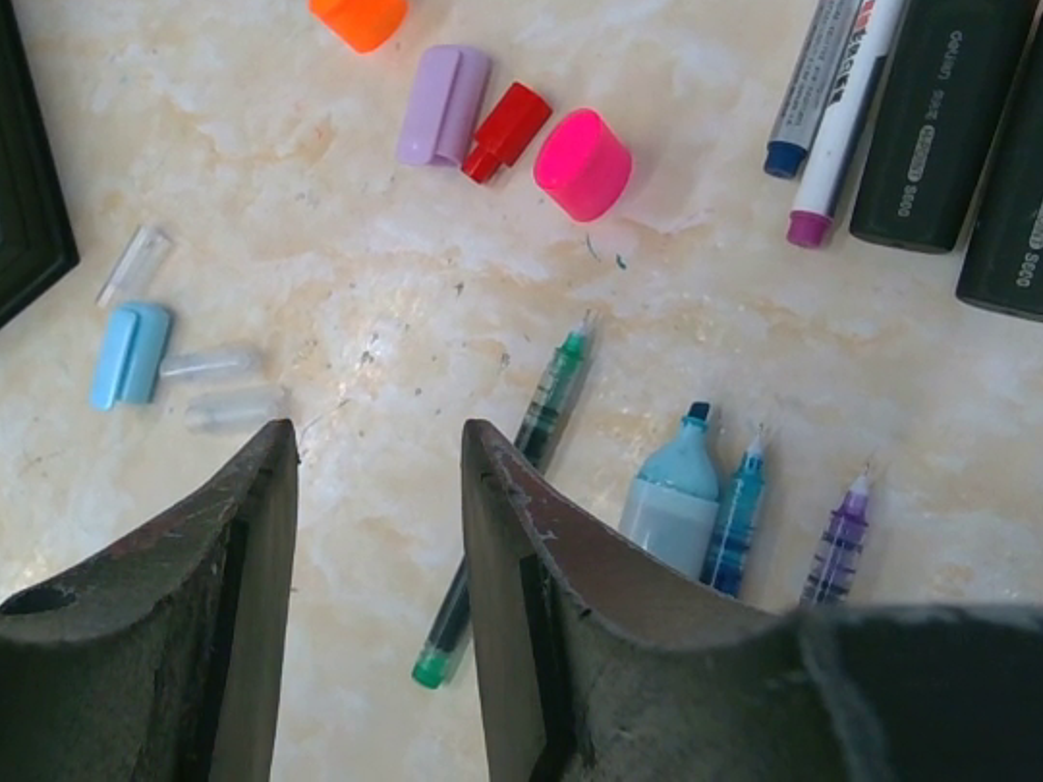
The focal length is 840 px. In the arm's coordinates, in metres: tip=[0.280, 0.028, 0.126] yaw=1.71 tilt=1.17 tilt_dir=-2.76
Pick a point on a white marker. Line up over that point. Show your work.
White marker: at (870, 39)
Spot straight below the gripper: (575, 476)
Offset right in the image ≈ 0.090 m
Offset up in the image ≈ 0.112 m
Image right, in the arm's axes = (cos(yaw), sin(yaw)) = (cos(1.71), sin(1.71)) = (-0.139, 0.990)
Image up, in the arm's axes = (-sin(yaw), cos(yaw)) = (-0.990, -0.139)
Move = offset right · image right + offset up · image up = 0.090 · (-0.139, 0.990) + 0.112 · (-0.990, -0.139) = (-0.123, 0.074) m
Goal = tip + move = (0.280, 0.028) + (-0.123, 0.074) = (0.157, 0.102) m
Length of the move = √((-0.123)² + 0.074²) = 0.144 m
Lined up already (within 0.02 m)? 0.144 ≥ 0.02, so no
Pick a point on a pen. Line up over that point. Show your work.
Pen: at (557, 387)
Spot straight below the gripper: (575, 476)
Offset right in the image ≈ -0.002 m
Offset up in the image ≈ 0.027 m
Image right, in the arm's axes = (cos(yaw), sin(yaw)) = (cos(1.71), sin(1.71)) = (-0.139, 0.990)
Image up, in the arm's axes = (-sin(yaw), cos(yaw)) = (-0.990, -0.139)
Move = offset right · image right + offset up · image up = -0.002 · (-0.139, 0.990) + 0.027 · (-0.990, -0.139) = (-0.026, -0.006) m
Goal = tip + move = (0.280, 0.028) + (-0.026, -0.006) = (0.254, 0.022) m
Length of the move = √((-0.026)² + (-0.006)²) = 0.027 m
Lined up already (within 0.02 m)? 0.027 ≥ 0.02, so no
